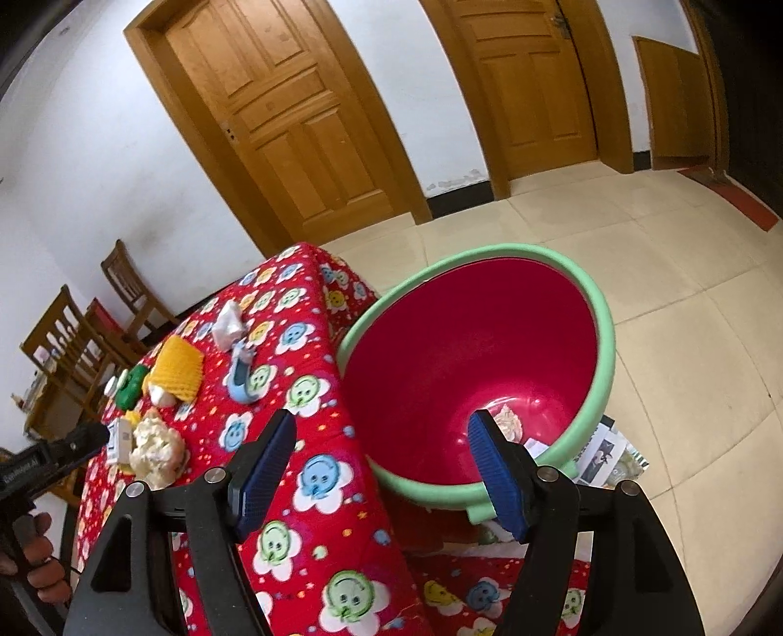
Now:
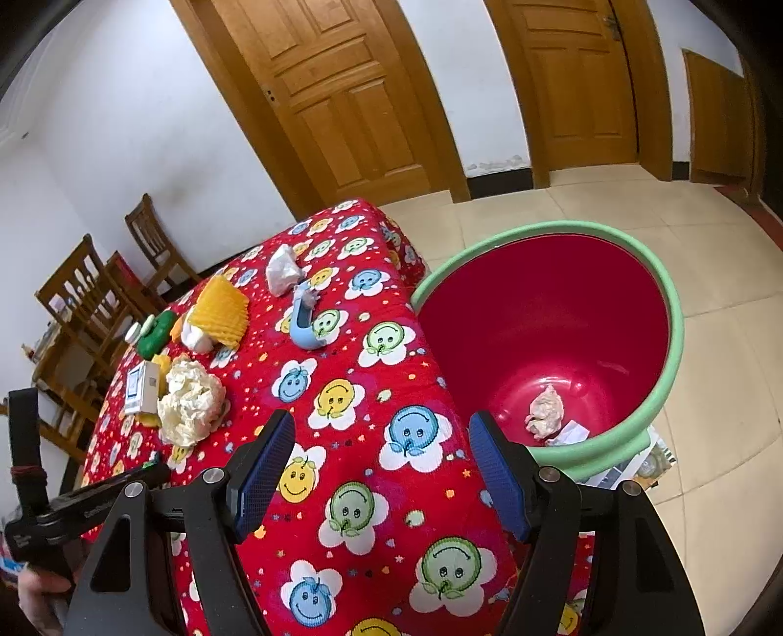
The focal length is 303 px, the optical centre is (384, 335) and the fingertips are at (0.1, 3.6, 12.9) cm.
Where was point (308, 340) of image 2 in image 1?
[242, 396]
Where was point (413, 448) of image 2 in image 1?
[319, 492]
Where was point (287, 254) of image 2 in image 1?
[232, 310]
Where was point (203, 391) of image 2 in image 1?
[164, 444]
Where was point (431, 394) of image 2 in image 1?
[337, 443]
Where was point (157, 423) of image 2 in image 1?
[133, 472]
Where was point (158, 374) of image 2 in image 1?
[130, 428]
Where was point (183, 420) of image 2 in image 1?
[152, 469]
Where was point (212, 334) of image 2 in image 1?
[171, 391]
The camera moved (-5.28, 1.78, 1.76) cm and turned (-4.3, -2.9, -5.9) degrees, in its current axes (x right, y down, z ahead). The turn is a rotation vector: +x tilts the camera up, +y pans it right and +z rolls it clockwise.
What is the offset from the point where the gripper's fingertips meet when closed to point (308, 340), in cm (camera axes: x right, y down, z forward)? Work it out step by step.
Same point in image 1: (242, 396)
Lens distortion: too large to triangulate
Depth ~ 21.4 cm
Right of the camera = (x - centre x) * depth / focal length = (308 - 384) * 21.4 / 303 = -5.4 cm
Down from the camera = (y - centre y) * depth / focal length = (340 - 335) * 21.4 / 303 = 0.4 cm
From the fingertips = (right, down, depth) - fingertips = (-5.4, 0.4, 21.4) - (0.1, 3.6, 12.9) = (-5.5, -3.2, 8.5) cm
Between the fingers? no
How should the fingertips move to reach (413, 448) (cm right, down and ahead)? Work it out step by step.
Same point in image 1: (319, 492)
Lens distortion: too large to triangulate
Depth ~ 14.5 cm
Right of the camera ~ 1.5 cm
Down from the camera ~ 5.7 cm
From the fingertips = (right, down, depth) - fingertips = (1.5, 5.7, 14.5) - (0.1, 3.6, 12.9) = (1.4, 2.1, 1.6) cm
Between the fingers? no
